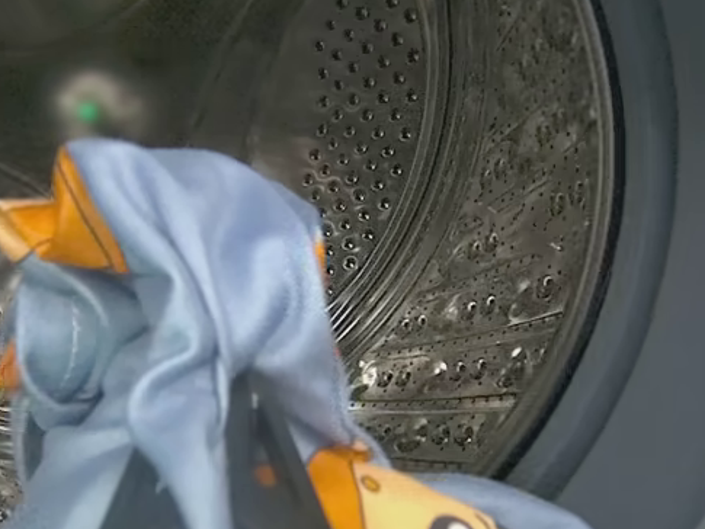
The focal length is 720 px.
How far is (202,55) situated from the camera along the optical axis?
0.441 m

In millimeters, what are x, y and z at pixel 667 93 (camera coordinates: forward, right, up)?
(182, 73, 40)

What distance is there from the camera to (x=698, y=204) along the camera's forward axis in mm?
192

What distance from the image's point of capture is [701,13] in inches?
6.12

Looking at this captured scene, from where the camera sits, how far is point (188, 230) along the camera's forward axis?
9.5cm

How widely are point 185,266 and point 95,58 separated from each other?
14.71 inches

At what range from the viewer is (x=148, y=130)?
0.454m

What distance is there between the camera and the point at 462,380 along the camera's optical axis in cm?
47.3

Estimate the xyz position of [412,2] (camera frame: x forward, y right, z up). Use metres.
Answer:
(0.494, 0.038, 0.177)

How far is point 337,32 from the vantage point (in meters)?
0.483

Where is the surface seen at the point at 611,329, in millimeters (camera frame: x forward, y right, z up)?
(257, 85, -22)

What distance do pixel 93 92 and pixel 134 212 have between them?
375mm

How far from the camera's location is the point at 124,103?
44.1cm

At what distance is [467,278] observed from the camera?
50.9 cm

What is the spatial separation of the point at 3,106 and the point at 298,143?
0.199 m
